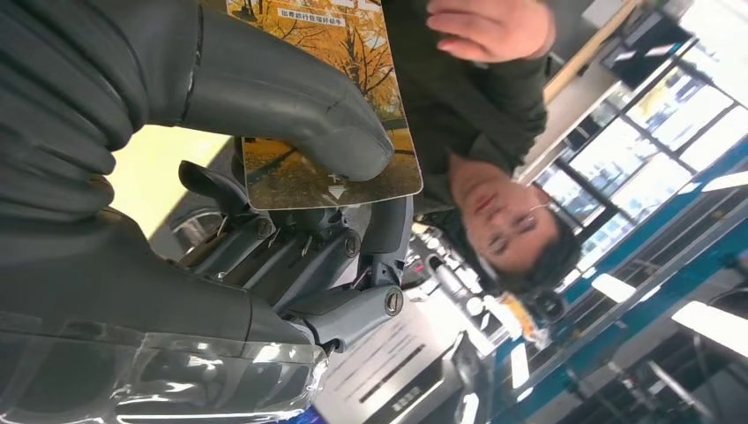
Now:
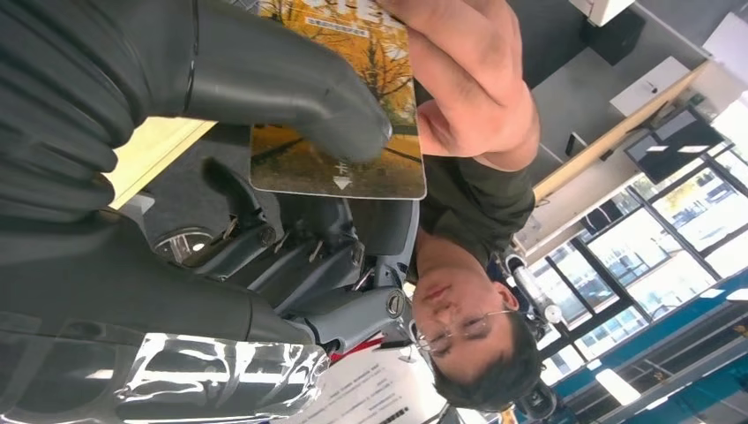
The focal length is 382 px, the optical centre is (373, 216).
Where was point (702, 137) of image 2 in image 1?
[666, 37]
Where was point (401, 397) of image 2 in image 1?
[416, 336]
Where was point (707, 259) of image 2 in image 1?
[682, 157]
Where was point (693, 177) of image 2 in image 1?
[662, 79]
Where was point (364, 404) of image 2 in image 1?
[383, 349]
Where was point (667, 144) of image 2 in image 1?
[634, 50]
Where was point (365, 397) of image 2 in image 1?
[383, 343]
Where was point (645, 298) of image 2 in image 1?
[628, 205]
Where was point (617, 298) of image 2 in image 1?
[603, 208]
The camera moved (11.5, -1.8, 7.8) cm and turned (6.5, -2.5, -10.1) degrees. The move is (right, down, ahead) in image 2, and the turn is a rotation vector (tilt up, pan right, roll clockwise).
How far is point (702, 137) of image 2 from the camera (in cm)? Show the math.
Match in image 1: (666, 37)
Lens distortion: small
Corrected for the turn = (666, 37) rotated by (-6.5, 2.5, 10.1) degrees = (705, 136)
Disparity in x = 705 − 702 = 3 px, too small to triangulate
Depth ≈ 236.5 cm
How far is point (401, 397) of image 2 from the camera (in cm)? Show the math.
Match in image 1: (416, 336)
Lens distortion: small
Corrected for the turn = (416, 336) rotated by (-6.5, 2.5, 10.1) degrees = (408, 394)
Disparity in x = 408 − 401 = 7 px, too small to triangulate
Depth ≈ 613.4 cm
